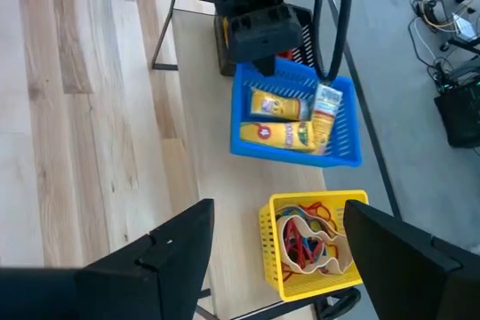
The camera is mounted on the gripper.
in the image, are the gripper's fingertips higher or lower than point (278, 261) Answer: higher
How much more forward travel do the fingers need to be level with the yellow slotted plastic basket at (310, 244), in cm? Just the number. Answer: 20.1
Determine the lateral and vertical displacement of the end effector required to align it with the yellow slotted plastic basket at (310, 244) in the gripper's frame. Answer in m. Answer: right: 0.060; down: 0.166
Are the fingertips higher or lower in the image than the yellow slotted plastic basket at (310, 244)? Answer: higher
